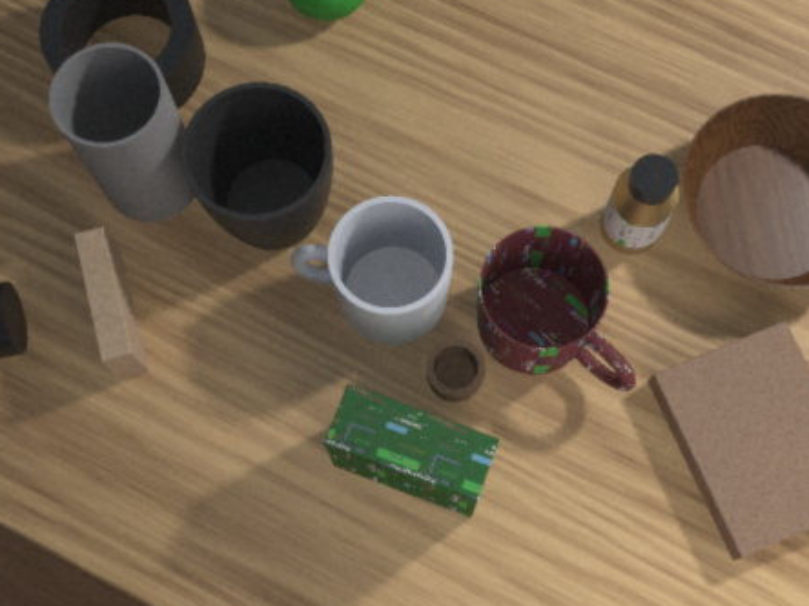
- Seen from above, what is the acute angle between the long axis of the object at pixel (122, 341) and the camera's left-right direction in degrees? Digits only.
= 74
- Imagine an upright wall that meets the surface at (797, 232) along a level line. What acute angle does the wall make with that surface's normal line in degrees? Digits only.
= 0
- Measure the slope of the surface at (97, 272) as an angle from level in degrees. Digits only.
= 0
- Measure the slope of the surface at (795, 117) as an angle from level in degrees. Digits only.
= 66
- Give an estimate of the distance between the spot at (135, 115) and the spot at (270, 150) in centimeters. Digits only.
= 9.5
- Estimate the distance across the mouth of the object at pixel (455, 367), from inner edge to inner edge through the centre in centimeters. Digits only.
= 2.9
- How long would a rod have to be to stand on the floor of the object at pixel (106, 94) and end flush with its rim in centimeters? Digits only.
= 11.8
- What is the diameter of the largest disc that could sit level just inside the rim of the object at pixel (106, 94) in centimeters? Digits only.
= 6.5
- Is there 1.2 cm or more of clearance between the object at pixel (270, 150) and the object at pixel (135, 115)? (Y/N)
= N
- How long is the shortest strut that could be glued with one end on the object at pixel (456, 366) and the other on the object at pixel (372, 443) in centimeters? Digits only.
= 2.7
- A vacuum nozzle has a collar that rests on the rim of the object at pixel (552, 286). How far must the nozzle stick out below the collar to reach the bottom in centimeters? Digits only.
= 7.3
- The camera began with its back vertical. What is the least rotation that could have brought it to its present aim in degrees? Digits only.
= 73
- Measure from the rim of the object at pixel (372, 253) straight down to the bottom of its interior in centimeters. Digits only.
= 7.8
